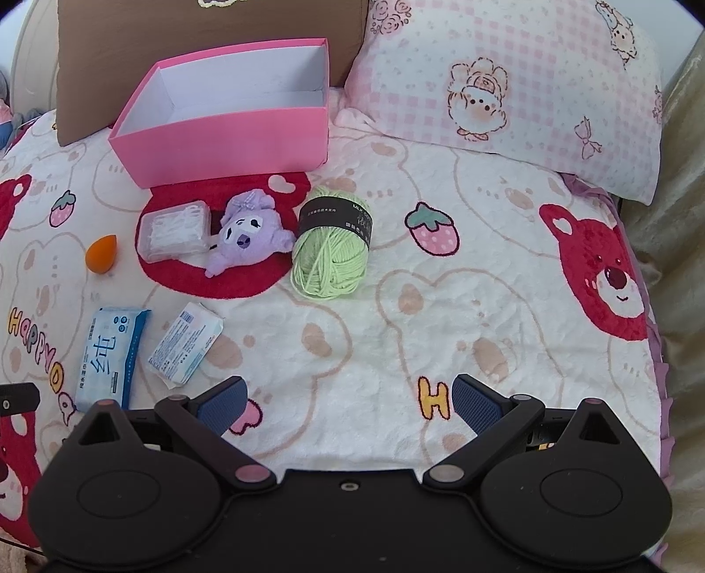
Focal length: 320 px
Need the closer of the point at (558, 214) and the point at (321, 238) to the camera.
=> the point at (321, 238)
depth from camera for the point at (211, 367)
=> about 11.9 inches
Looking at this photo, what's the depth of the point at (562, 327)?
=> about 13.4 inches
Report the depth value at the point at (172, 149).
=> about 13.1 inches
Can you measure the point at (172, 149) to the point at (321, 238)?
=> about 9.5 inches
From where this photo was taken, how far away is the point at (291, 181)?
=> about 16.1 inches
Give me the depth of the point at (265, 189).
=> about 15.7 inches
